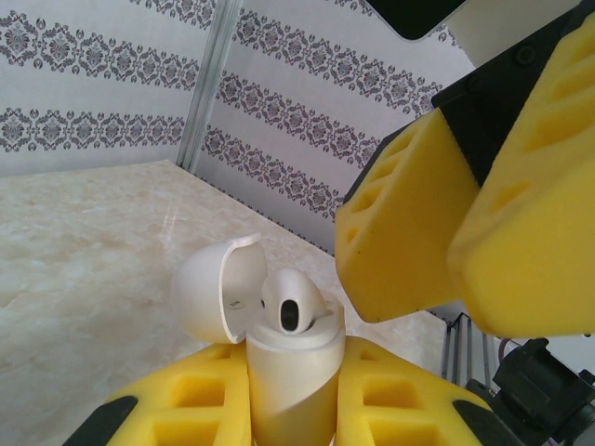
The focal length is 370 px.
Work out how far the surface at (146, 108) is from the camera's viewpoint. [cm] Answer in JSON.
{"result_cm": 76.1}
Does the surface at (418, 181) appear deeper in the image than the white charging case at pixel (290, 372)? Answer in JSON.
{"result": true}
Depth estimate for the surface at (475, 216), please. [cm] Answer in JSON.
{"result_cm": 5.6}
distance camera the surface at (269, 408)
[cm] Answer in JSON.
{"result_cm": 7.2}
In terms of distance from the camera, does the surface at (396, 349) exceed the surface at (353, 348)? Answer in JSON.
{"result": true}
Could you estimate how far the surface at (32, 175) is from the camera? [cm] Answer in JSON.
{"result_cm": 60.2}
